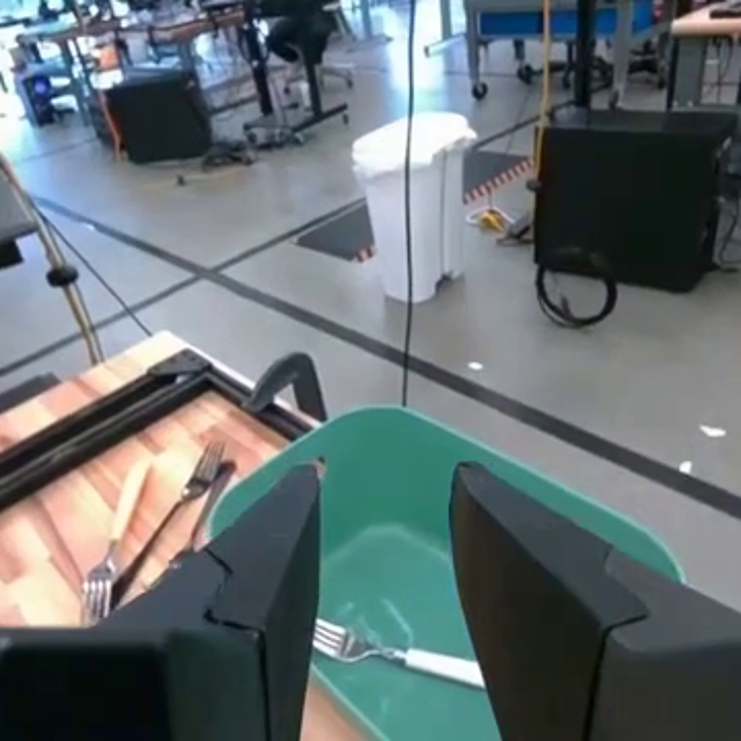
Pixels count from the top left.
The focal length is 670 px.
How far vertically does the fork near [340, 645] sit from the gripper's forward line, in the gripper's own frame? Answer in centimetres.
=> Down: 30.3 cm.
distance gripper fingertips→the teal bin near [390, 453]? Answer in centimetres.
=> Approx. 43.6 cm.
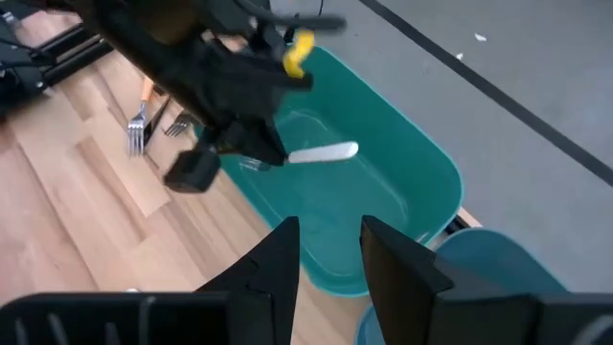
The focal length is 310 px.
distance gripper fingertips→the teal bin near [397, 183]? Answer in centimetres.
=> Approx. 32.2 cm.
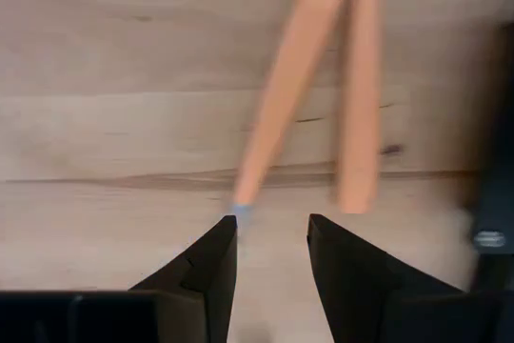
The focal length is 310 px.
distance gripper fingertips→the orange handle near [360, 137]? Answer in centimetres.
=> Approx. 7.2 cm.
